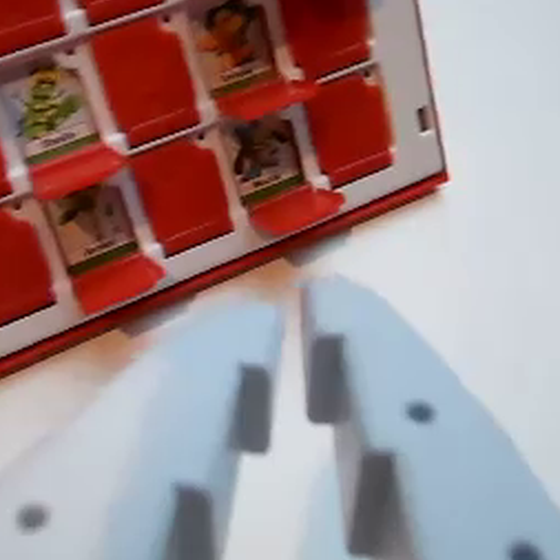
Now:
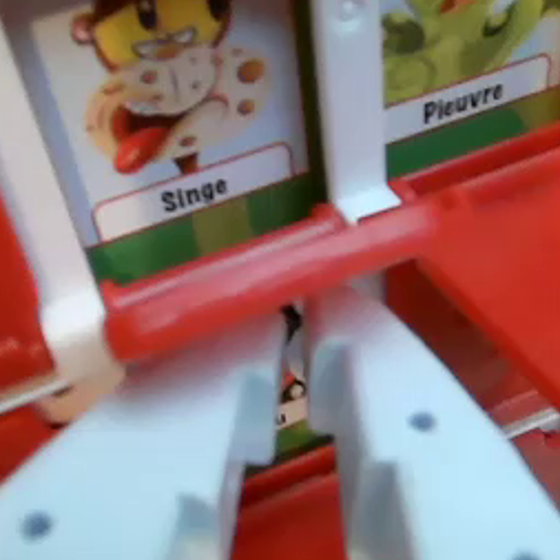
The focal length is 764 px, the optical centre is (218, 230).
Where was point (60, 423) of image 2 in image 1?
[167, 36]
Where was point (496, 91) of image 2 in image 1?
out of view
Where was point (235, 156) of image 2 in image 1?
out of view
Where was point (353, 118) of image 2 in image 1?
out of view
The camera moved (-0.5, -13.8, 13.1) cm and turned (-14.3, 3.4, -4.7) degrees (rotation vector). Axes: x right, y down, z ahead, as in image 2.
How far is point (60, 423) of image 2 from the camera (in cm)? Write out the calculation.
Match in image 1: (167, 36)
Lens distortion: small
Corrected for the turn = (167, 36) rotated by (14.3, -3.4, 4.7) degrees = (140, -193)
Shift in y = -193 - 423 = -616 px
Pixels from centre = -193 - 230 = -423 px
Depth = (focal length · move down - pixels from centre · move ahead) / shift = (764 · (-13.8) - (-423) · 13.1) / (-616) = (-10543.2 - (-5541.3)) / (-616) = -5001.9 / (-616) = 8.1 cm
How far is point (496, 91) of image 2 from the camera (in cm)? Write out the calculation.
Match in image 1: out of view, so can't triangulate
Depth by eye ≈ 8.3 cm
